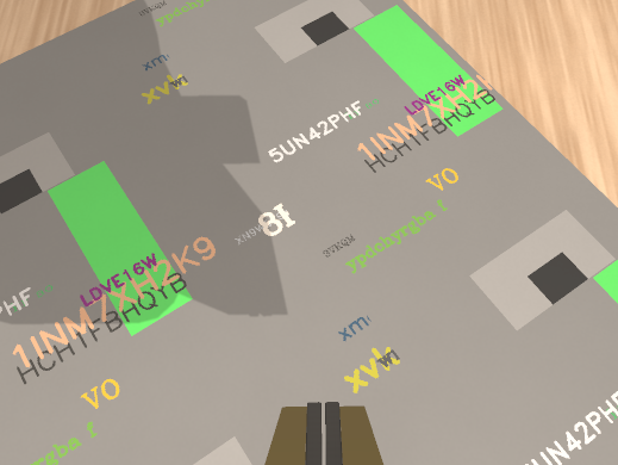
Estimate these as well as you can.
viewer distance to the point at (260, 194) = 17.1 cm.
distance between the book located at (294, 265) and the point at (201, 345) = 3.0 cm.
measured distance the point at (573, 187) to the point at (260, 194) = 8.2 cm.
d(the point at (27, 137), the point at (436, 66)) = 11.7 cm.
excess range of the point at (436, 66) relative to the book located at (294, 265) = 2.8 cm.
the point at (27, 137) range from camera = 18.1 cm.
distance between the point at (193, 51) and the point at (267, 111) = 3.2 cm.
the point at (201, 345) vs the point at (193, 51) nearer camera = The point at (201, 345).
